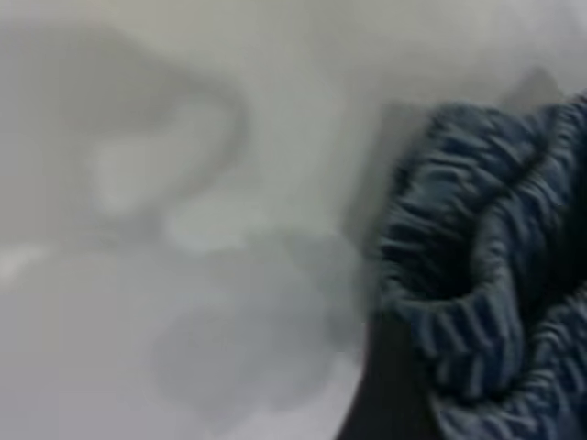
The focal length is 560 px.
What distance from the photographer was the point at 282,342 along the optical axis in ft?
0.56

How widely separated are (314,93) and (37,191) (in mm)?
83

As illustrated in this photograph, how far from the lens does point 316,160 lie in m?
0.17

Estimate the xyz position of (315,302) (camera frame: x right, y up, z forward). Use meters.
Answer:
(0.005, -0.024, 0.177)

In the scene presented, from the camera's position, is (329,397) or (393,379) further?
(329,397)

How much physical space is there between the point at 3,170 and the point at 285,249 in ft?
0.26

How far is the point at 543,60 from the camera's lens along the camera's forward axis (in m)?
0.22

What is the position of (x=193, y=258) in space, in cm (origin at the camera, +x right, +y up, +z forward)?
(-3.0, -0.9, 15.7)

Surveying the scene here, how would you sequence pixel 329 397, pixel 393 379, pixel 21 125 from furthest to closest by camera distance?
pixel 329 397, pixel 21 125, pixel 393 379

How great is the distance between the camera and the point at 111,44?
0.14m

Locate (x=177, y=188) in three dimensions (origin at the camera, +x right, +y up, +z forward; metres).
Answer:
(-0.034, 0.011, 0.154)

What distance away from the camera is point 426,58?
0.635 feet

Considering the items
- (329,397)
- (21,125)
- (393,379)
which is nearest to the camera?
(393,379)

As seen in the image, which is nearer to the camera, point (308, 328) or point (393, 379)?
point (393, 379)

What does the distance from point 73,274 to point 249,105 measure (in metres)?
0.07

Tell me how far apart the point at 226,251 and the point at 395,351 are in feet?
0.23

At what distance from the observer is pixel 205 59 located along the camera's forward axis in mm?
157

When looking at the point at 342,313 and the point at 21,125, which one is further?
the point at 342,313

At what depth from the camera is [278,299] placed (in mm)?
170

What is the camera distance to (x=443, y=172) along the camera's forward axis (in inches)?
6.82

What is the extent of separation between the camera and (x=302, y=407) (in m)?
0.18

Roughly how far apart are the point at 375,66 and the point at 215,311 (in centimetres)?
9.4

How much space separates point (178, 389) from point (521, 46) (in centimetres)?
17.4
